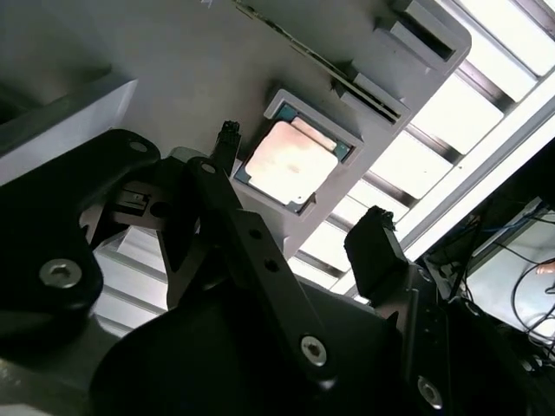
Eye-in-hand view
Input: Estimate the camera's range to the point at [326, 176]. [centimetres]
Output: 20.0 centimetres
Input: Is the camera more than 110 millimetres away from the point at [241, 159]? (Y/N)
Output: Y
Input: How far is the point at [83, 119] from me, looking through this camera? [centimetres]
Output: 14.9 centimetres
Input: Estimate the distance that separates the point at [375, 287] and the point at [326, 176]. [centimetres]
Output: 8.9 centimetres
